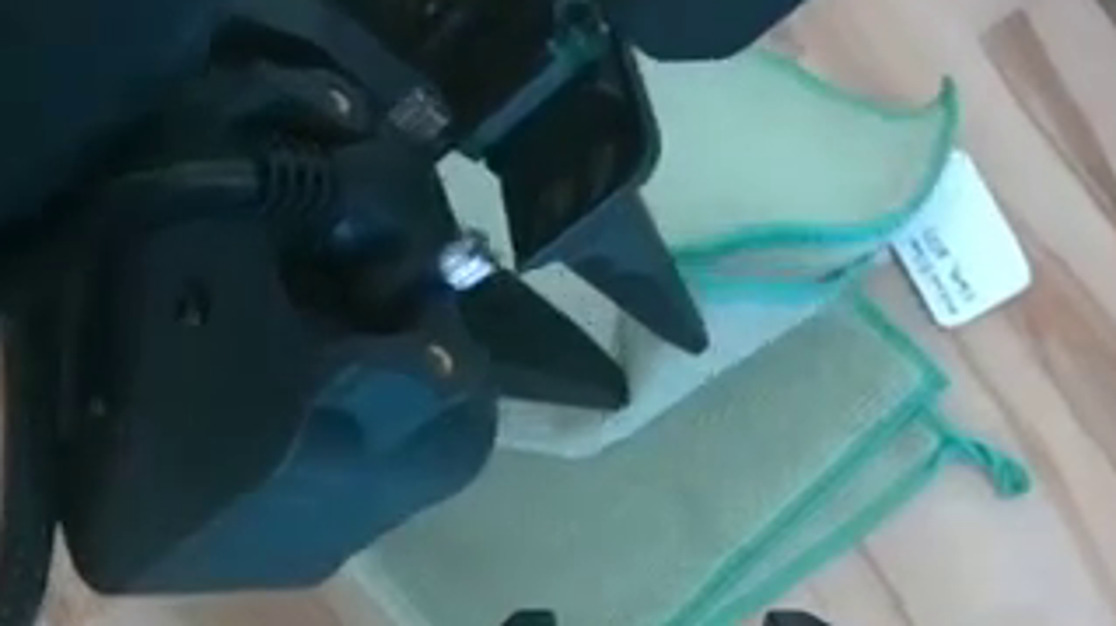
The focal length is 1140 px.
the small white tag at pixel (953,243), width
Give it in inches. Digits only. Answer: 1.4
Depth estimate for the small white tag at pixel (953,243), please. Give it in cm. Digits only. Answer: 35.8
